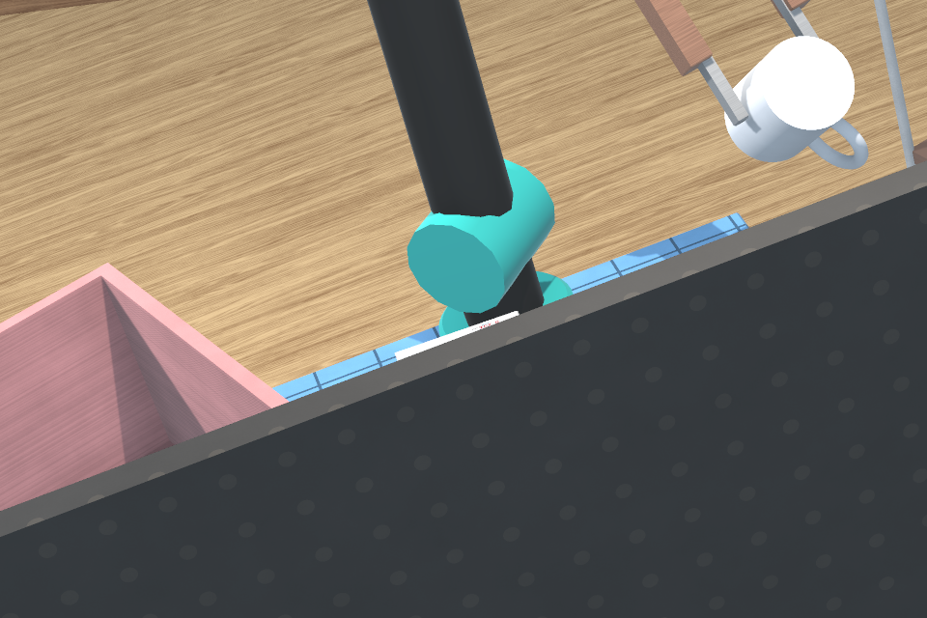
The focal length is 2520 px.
Please report the distance between the lens and the mug near (x=798, y=104). (Unit: m) Leave out the unit.
Answer: 1.72
Give me the direct distance from the mug near (x=798, y=104) to the point at (x=516, y=292). (Unit: m) Leave out the unit.
Answer: 0.35
What depth would a depth sensor at the camera report for the point at (x=262, y=101) (m)? Leave out the unit.
Answer: 4.27
which one closer to camera, the point at (x=423, y=269) or the point at (x=427, y=319)?
Answer: point at (x=423, y=269)
